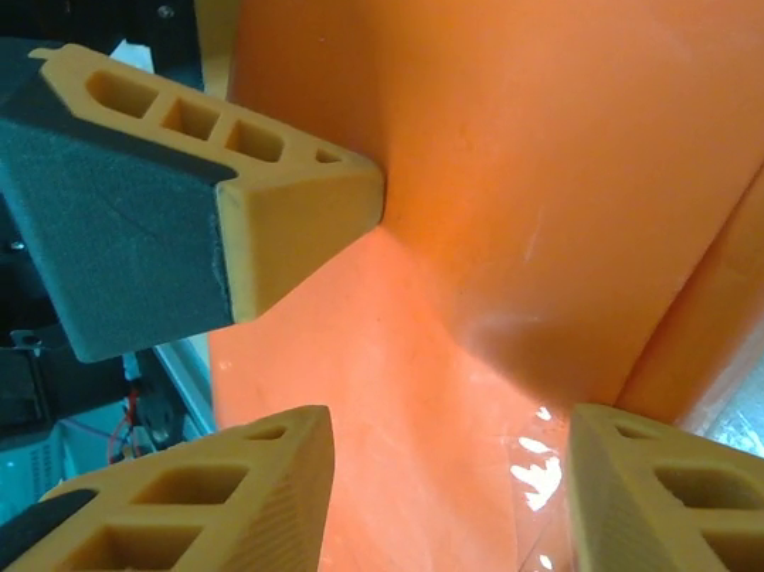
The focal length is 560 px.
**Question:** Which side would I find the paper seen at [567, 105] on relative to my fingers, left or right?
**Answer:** Right

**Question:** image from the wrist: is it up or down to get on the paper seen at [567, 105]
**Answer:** Up

